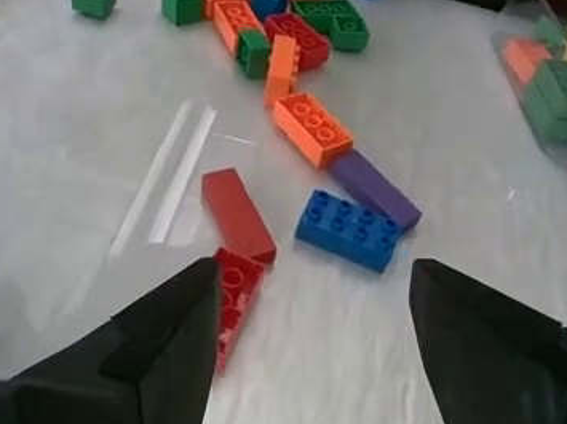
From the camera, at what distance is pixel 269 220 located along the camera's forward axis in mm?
364

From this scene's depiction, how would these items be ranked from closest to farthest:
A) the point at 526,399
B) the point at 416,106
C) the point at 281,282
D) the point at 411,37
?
the point at 526,399
the point at 281,282
the point at 416,106
the point at 411,37

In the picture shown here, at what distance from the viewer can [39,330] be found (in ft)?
0.924

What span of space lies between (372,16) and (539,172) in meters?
0.257

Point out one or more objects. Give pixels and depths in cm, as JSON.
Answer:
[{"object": "blue block", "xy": [348, 227], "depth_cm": 34.5}]

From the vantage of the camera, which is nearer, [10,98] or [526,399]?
[526,399]

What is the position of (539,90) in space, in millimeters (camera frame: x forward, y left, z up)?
(488, -236, 114)

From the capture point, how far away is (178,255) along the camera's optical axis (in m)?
0.331

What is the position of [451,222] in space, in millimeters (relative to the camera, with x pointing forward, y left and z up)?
(395, -125, -8)

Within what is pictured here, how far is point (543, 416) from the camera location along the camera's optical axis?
6.4cm

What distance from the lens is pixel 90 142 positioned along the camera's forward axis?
38.0cm

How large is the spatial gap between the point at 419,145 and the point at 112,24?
309 millimetres

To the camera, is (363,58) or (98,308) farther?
(363,58)

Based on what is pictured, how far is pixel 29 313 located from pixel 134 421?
263 mm

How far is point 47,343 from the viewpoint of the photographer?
0.912 ft

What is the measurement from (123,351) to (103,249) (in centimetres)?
27.2

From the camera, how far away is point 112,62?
0.447m

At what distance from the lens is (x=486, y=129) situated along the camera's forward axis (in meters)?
0.480
